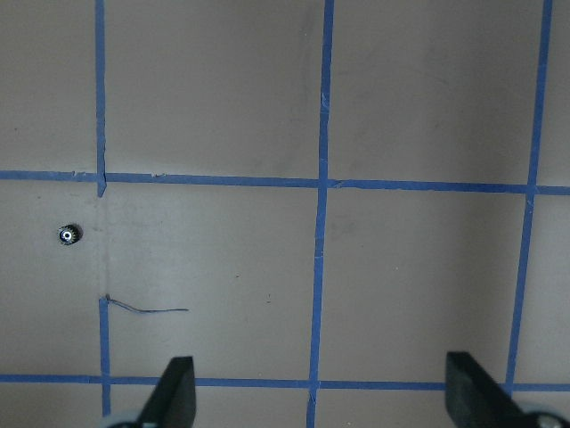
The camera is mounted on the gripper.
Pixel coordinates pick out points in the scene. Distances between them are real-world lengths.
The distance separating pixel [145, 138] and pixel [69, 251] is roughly 6.1 in.
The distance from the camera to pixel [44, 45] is 17.3 in.
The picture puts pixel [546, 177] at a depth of 18.4 in.
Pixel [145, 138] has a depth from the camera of 17.9 in.
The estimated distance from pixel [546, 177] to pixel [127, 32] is 19.2 in.
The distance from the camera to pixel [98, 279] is 18.7 in.
